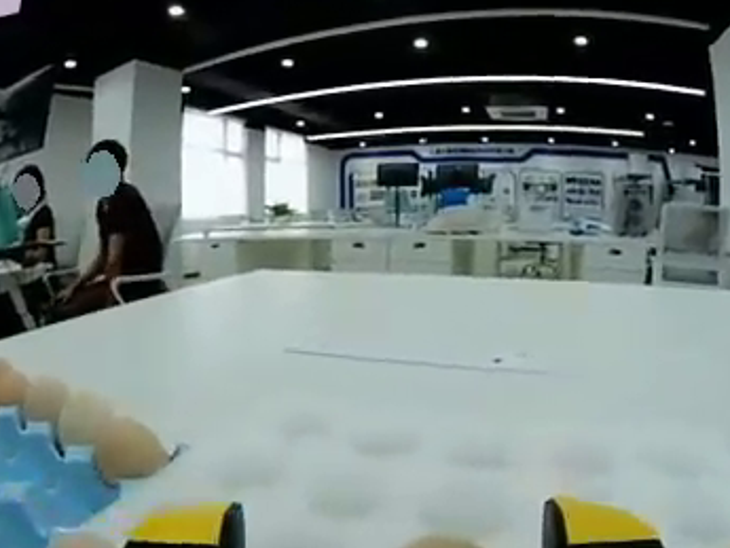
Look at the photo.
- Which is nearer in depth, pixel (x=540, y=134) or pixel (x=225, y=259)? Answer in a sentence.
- Of pixel (x=540, y=134) and pixel (x=225, y=259), the shallower in depth is pixel (x=225, y=259).
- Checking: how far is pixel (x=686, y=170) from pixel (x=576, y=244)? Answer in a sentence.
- From pixel (x=686, y=170) to pixel (x=576, y=244) it is 4.23 m.
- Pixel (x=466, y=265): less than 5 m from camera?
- Yes
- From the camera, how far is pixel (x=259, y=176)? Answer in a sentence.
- Pixel (x=259, y=176) is at a depth of 5.97 m.
